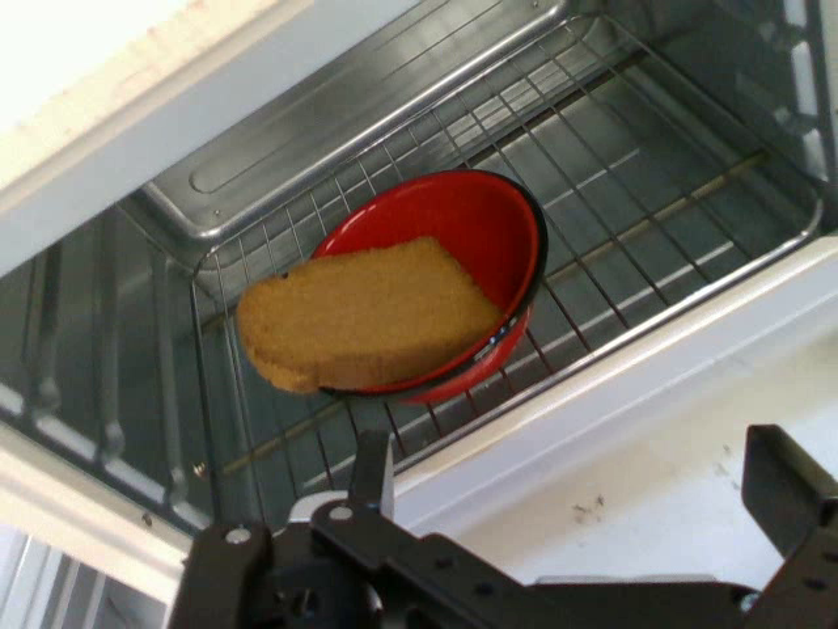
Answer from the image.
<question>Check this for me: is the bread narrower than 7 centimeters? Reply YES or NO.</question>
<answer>NO</answer>
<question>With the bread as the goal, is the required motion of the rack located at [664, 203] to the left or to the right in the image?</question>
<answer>left</answer>
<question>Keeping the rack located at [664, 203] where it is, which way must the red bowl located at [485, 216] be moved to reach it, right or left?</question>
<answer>right</answer>
